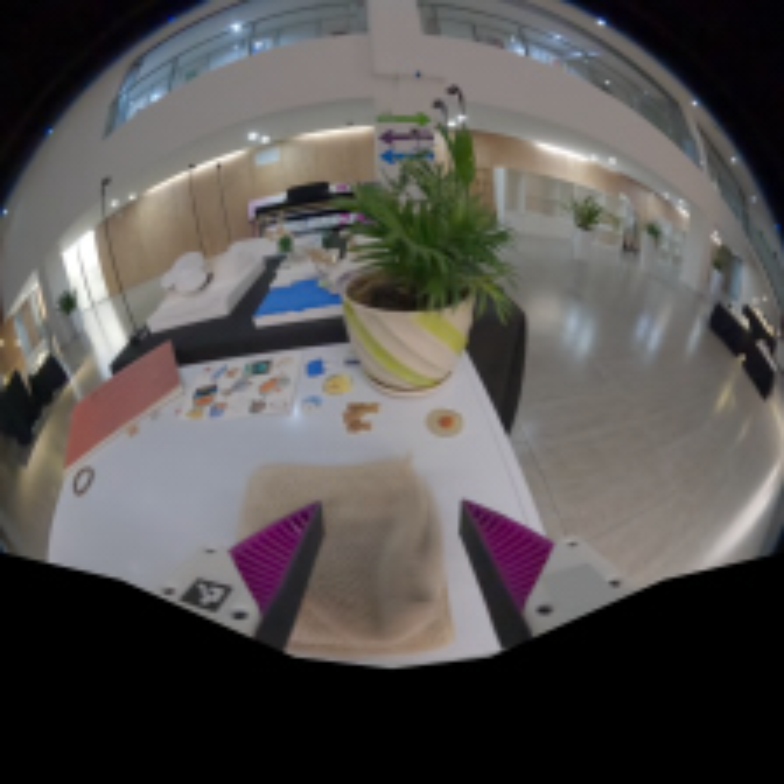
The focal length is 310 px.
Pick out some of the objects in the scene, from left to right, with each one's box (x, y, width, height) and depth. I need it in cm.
1. sticker sheet: [178, 354, 123, 66]; 48.4 cm
2. beige cloth: [238, 458, 217, 200]; 23.2 cm
3. blue folder: [256, 280, 87, 38]; 74.3 cm
4. potted green plant: [276, 234, 18, 22]; 109.7 cm
5. blue sticker: [301, 396, 21, 17]; 44.5 cm
6. yellow round sticker: [322, 374, 32, 22]; 47.8 cm
7. potted green plant: [340, 122, 174, 274]; 34.6 cm
8. round wooden coaster: [427, 410, 35, 28]; 41.1 cm
9. potted green plant: [564, 196, 45, 63]; 345.2 cm

